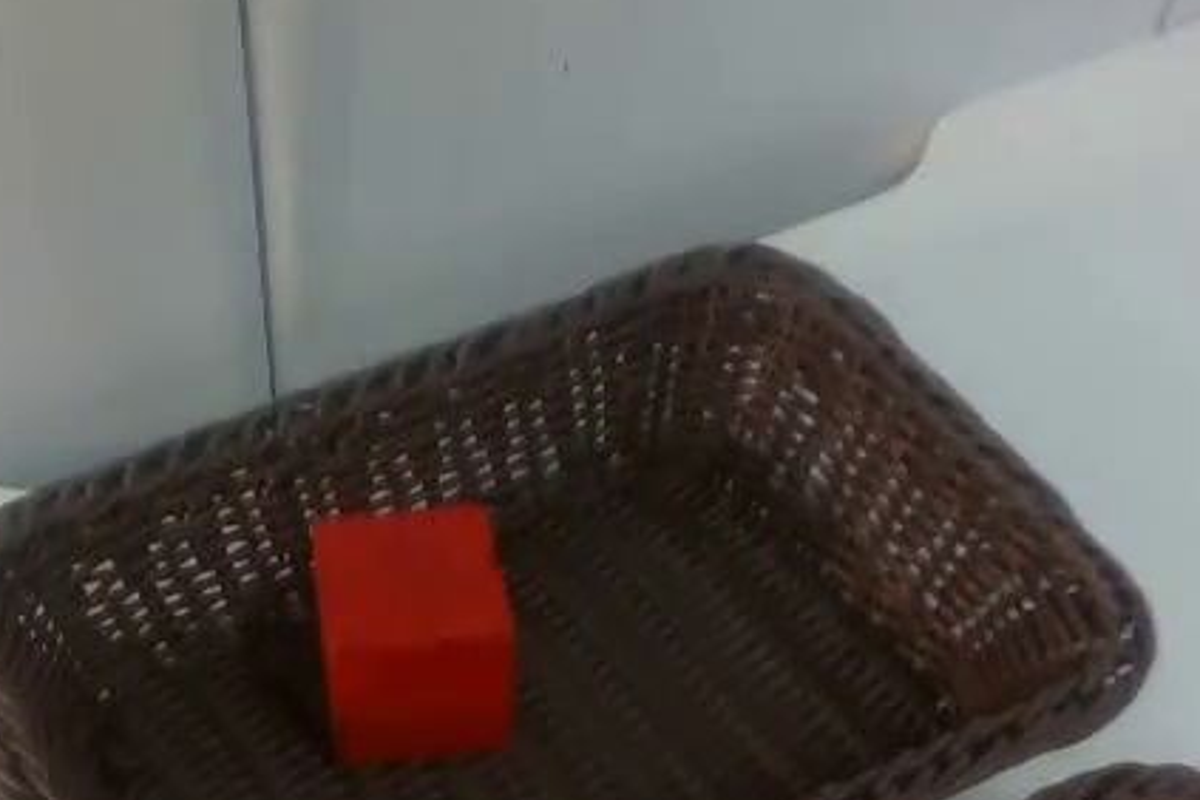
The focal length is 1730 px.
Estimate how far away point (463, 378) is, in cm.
50.8
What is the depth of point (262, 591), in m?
0.513
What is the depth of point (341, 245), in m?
0.580
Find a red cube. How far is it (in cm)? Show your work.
Location: (415, 608)
Edge pixels: (404, 514), (430, 756)
Size in pixels = √((430 - 404)² + (756 - 514)²) = 243 px
Real size ≈ 6.7 cm
Depth = focal length · real size / size in pixels = 1730 · 6.7 / 243 = 47.7 cm
